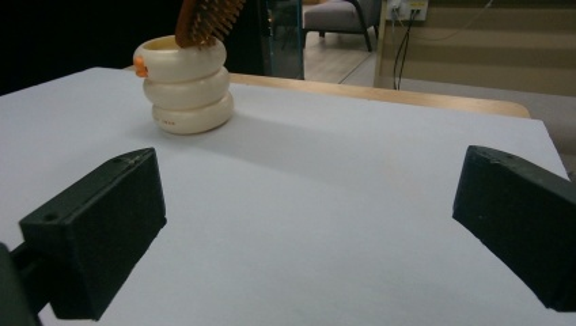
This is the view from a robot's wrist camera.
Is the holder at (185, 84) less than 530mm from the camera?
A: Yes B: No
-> A
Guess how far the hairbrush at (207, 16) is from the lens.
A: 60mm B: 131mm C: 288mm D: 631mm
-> C
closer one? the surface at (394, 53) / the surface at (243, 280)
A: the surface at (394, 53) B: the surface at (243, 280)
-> B
